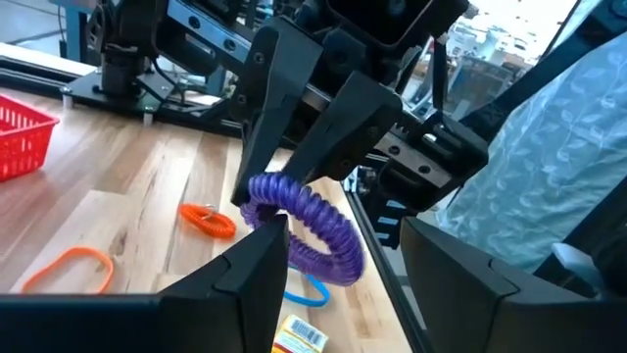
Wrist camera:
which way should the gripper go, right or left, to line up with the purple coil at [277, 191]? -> left
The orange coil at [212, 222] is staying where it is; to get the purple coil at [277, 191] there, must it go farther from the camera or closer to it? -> farther
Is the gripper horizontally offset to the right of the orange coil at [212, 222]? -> yes
